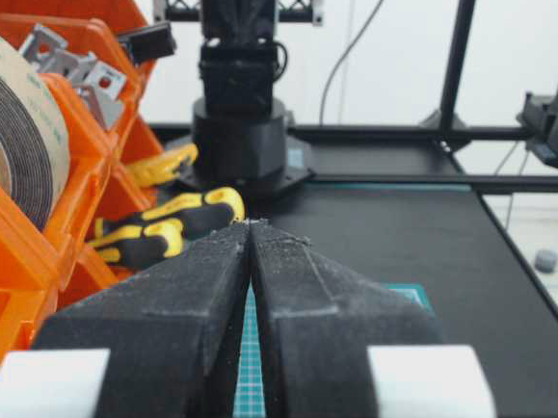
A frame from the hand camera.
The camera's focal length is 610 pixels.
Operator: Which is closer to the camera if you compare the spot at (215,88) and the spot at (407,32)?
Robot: the spot at (215,88)
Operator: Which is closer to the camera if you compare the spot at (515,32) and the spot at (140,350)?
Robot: the spot at (140,350)
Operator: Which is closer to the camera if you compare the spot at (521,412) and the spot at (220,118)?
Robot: the spot at (521,412)
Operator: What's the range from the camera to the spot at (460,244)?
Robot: approx. 667 mm
